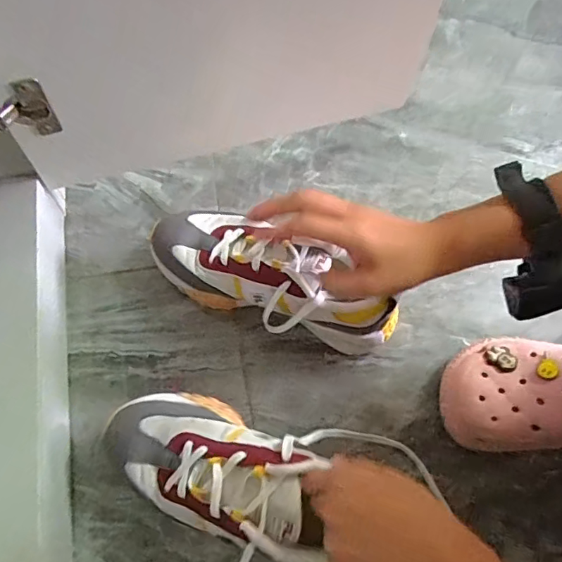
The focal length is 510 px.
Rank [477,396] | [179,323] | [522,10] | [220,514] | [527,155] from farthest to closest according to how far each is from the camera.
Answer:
[522,10]
[527,155]
[179,323]
[477,396]
[220,514]

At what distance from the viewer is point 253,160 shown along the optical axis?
2.043 feet

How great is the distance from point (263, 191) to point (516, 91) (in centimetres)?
37.3

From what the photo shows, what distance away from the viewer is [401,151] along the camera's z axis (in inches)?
24.82

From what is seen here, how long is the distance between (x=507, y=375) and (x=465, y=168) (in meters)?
0.273

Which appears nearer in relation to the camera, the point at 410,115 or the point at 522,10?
the point at 410,115

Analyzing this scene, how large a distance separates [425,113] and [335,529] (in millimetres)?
526

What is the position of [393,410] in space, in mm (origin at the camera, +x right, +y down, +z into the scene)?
(112, 130, 508)

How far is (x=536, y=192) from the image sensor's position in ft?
1.232

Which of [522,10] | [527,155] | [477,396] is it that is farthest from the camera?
[522,10]

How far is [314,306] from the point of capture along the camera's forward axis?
0.459 meters

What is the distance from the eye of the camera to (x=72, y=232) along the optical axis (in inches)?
22.42

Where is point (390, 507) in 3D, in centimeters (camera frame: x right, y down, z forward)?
(7.0, 14.4, 32.4)

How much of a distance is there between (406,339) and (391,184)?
0.192 m

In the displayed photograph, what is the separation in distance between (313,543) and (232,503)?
0.067 meters

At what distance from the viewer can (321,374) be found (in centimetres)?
52.0

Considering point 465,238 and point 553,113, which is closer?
point 465,238

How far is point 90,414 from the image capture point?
48.9cm

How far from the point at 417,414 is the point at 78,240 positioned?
40.7 cm

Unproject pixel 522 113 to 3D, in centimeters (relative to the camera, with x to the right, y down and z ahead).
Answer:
(31.8, -22.0, 67.0)

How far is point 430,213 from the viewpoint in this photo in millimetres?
600

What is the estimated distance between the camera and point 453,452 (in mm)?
492

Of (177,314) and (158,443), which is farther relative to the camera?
(177,314)
